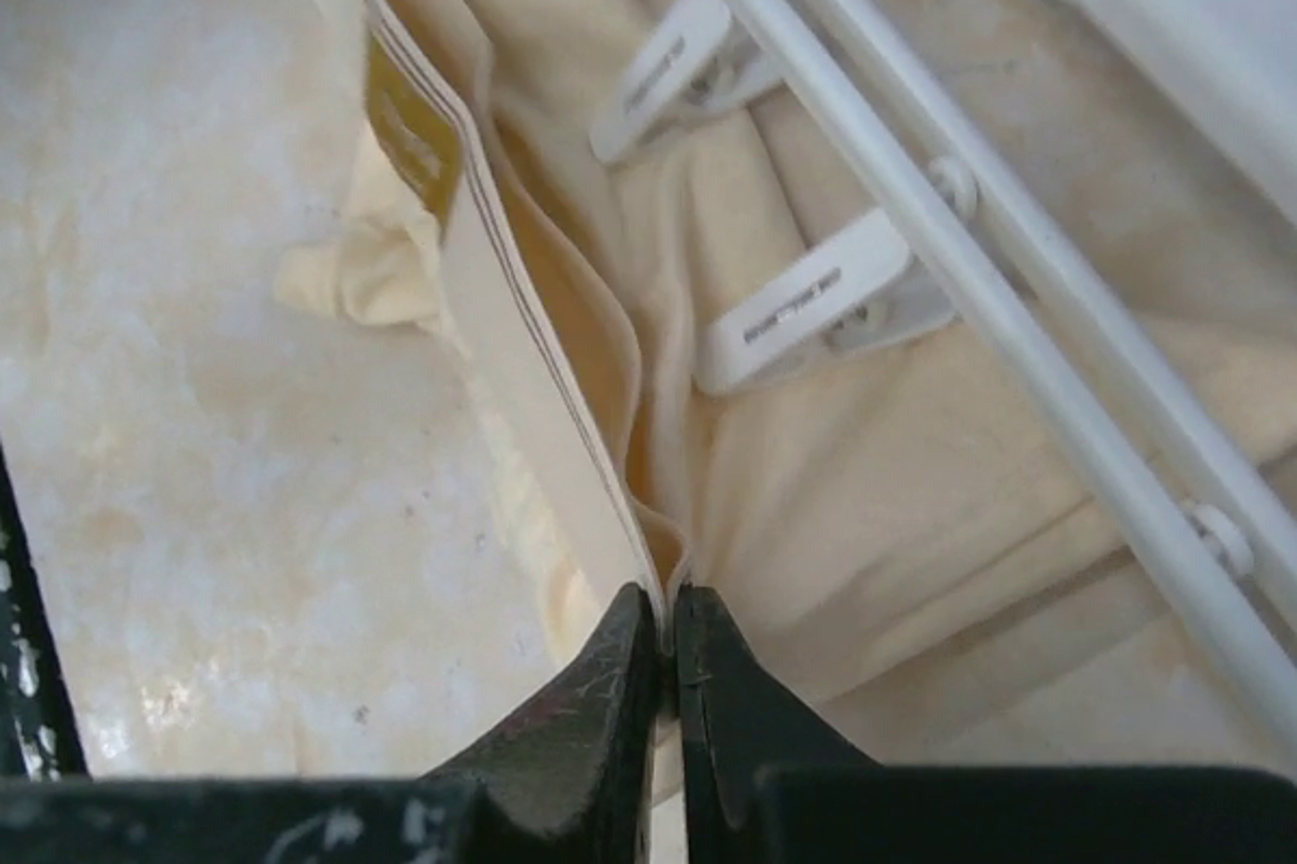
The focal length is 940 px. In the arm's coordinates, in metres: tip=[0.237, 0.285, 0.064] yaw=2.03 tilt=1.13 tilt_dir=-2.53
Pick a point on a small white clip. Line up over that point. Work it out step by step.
Small white clip: pixel (702, 70)
Going straight down, the gripper lands at: (755, 629)
Offset right in the image ≈ -0.003 m
Offset up in the image ≈ 0.115 m
Image right, in the arm's axes = (cos(yaw), sin(yaw)) = (cos(2.03), sin(2.03)) = (-0.443, 0.896)
Image up, in the arm's axes = (-sin(yaw), cos(yaw)) = (-0.896, -0.443)
Move = offset right * image right + offset up * image up = -0.003 * (-0.443, 0.896) + 0.115 * (-0.896, -0.443) = (-0.102, -0.054) m
New position = tip + move = (0.237, 0.285) + (-0.102, -0.054) = (0.135, 0.231) m
Distance to move = sqrt((-0.102)^2 + (-0.054)^2) = 0.115 m
Already lined up (within 0.02 m)? 0.115 >= 0.02, so no
